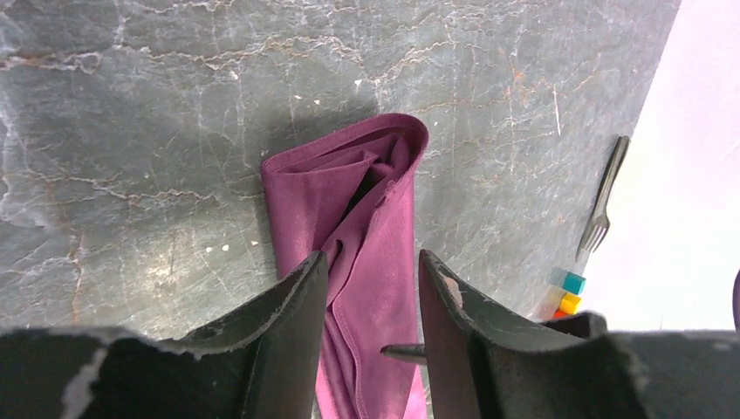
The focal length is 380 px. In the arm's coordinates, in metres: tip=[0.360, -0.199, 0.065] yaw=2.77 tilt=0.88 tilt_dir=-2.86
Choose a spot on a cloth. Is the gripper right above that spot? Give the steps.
Cloth: pixel (338, 182)
Where the gripper would land: (311, 227)
Error right in the image ≈ 0.014 m
Error up in the image ≈ 0.018 m
Image right, in the arm's axes = (cos(yaw), sin(yaw)) = (cos(2.77), sin(2.77)) = (-0.932, 0.363)
Image up, in the arm's axes = (-sin(yaw), cos(yaw)) = (-0.363, -0.932)
Move = error right × image right + error up × image up = 0.014 × (-0.932, 0.363) + 0.018 × (-0.363, -0.932) = (-0.020, -0.012) m
New position = tip + move = (0.360, -0.199) + (-0.020, -0.012) = (0.340, -0.211) m
Distance to move = √((-0.020)² + (-0.012)²) = 0.023 m
Lined up (within 0.02 m)? 0.023 ≥ 0.02, so no
